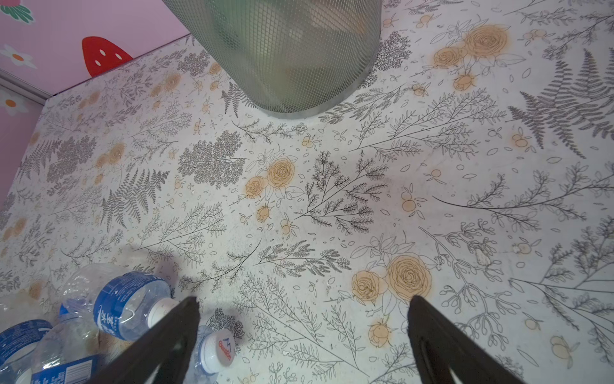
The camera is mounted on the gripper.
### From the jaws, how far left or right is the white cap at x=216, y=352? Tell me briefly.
Probably 84 millimeters left.

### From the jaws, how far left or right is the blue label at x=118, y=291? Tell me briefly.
Probably 210 millimeters left.

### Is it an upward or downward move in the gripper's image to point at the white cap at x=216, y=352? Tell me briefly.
Down, toward the white cap at x=216, y=352.

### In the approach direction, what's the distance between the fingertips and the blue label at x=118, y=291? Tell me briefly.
104 millimeters or so.

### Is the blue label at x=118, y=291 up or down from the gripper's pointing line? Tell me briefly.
You'd move down.

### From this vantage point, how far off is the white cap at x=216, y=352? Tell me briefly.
It's 205 millimeters away.

